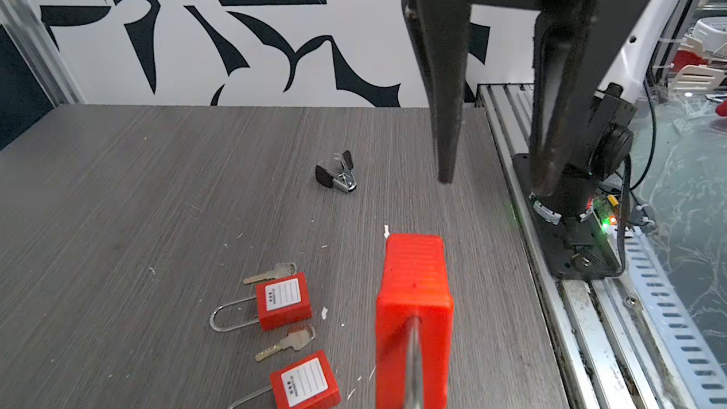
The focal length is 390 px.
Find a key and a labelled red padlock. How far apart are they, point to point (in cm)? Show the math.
Key: pixel (283, 270), depth ≈ 39.9 cm
Labelled red padlock: pixel (302, 385), depth ≈ 29.9 cm
Gap in the image plane ≈ 8.6 cm
Depth gap = 39.9 - 29.9 = 10.0 cm
Straight-line distance = sqrt(gap in the image plane^2 + depth gap^2) = sqrt(8.6^2 + 10.0^2) = 13.2 cm
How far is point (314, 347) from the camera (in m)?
0.343
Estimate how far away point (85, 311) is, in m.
0.365
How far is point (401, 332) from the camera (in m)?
0.101
